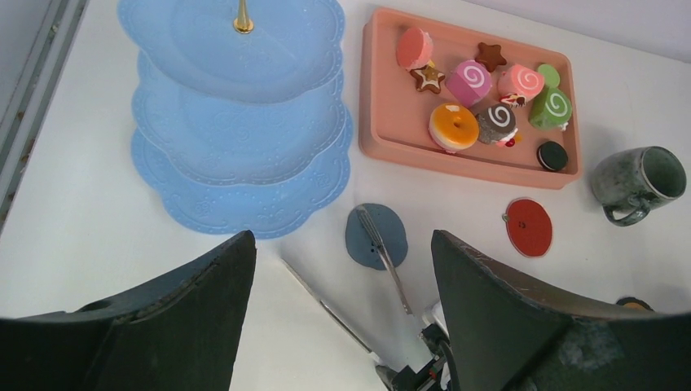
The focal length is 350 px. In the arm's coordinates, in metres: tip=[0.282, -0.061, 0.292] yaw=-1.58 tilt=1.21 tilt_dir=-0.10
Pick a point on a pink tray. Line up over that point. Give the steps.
Pink tray: at (397, 107)
Spot straight below the gripper: (289, 284)
Offset right in the image ~ 0.138 m
Offset up in the image ~ 0.243 m
Image right, in the arm's axes = (cos(yaw), sin(yaw)) = (cos(-1.58), sin(-1.58)) = (-0.009, -1.000)
Image up, in the arm's axes = (-sin(yaw), cos(yaw)) = (1.000, -0.009)
Move = offset right * image right + offset up * image up = 0.138 * (-0.009, -1.000) + 0.243 * (1.000, -0.009) = (0.242, -0.140) m
Goal = tip + move = (0.282, -0.061) + (0.242, -0.140) = (0.524, -0.201) m
Distance to move = sqrt(0.242**2 + (-0.140)**2) = 0.280 m
Lined up to begin with (within 0.02 m)? 0.280 >= 0.02, so no
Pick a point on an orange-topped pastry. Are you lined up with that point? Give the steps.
Orange-topped pastry: at (454, 129)
Spot straight below the gripper: (289, 284)
Offset right in the image ~ 0.204 m
Offset up in the image ~ 0.199 m
Image right, in the arm's axes = (cos(yaw), sin(yaw)) = (cos(-1.58), sin(-1.58)) = (-0.009, -1.000)
Image up, in the arm's axes = (-sin(yaw), cos(yaw)) = (1.000, -0.009)
Move = offset right * image right + offset up * image up = 0.204 * (-0.009, -1.000) + 0.199 * (1.000, -0.009) = (0.197, -0.206) m
Goal = tip + move = (0.282, -0.061) + (0.197, -0.206) = (0.479, -0.267) m
Distance to move = sqrt(0.197**2 + (-0.206)**2) = 0.285 m
Lined up (within 0.02 m)? 0.285 >= 0.02, so no
